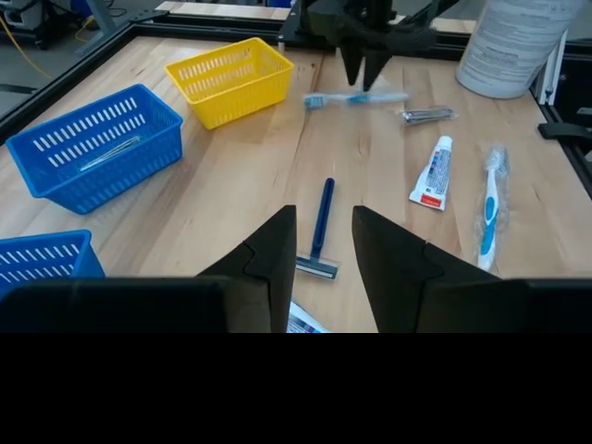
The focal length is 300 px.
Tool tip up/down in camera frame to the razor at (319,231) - Down
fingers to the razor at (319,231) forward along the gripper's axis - 0.162 m
